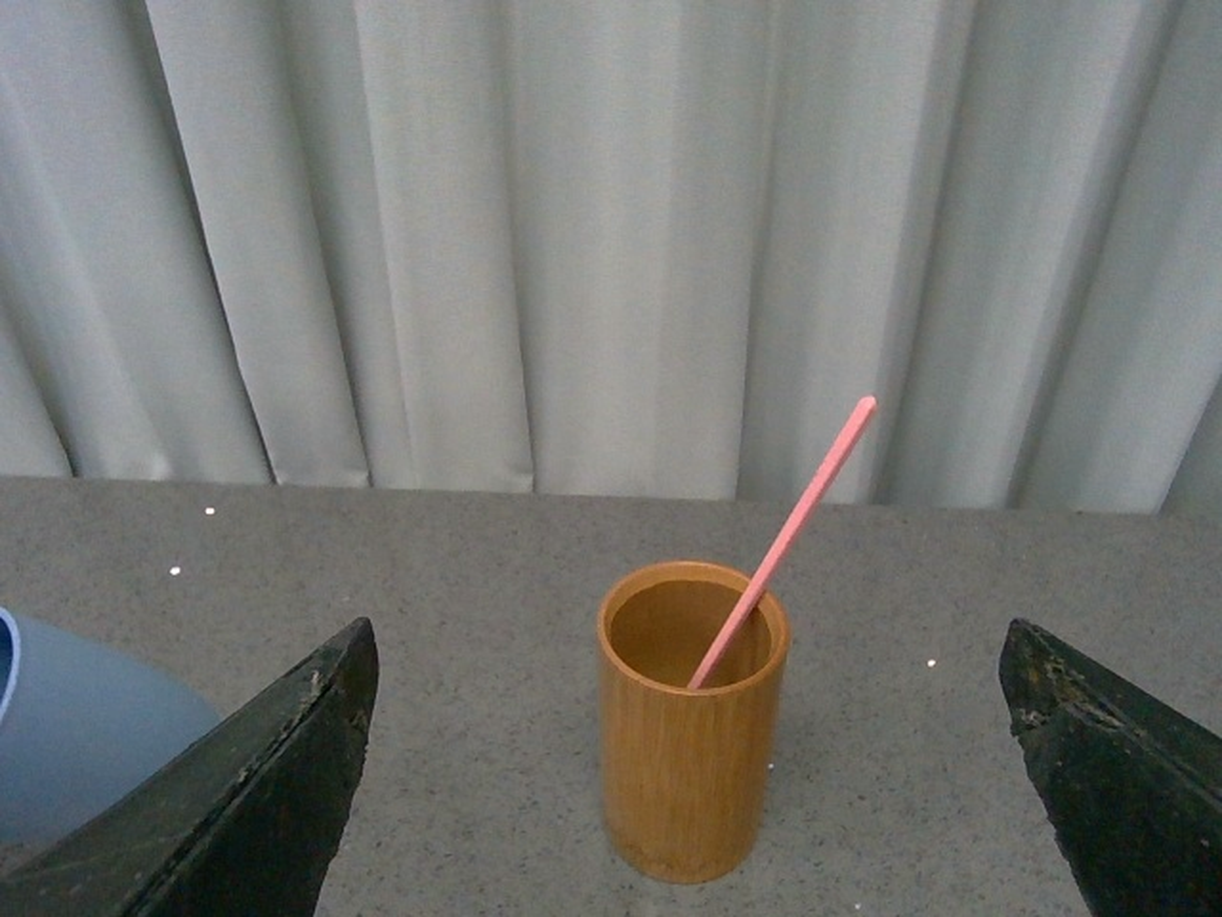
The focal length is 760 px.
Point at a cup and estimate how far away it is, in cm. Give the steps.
Pixel: (684, 753)
Edges: (602, 722), (774, 722)
Size in the image = 774 - 602 = 172 px
Physical size: about 7.3 cm
Distance = focal length * physical size / size in the image = 760 * 7.3 / 172 = 32.3 cm
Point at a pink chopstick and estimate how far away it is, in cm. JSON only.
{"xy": [863, 411], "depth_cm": 31.2}
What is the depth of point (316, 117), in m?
0.514
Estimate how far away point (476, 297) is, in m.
0.545
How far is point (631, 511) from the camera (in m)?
0.615
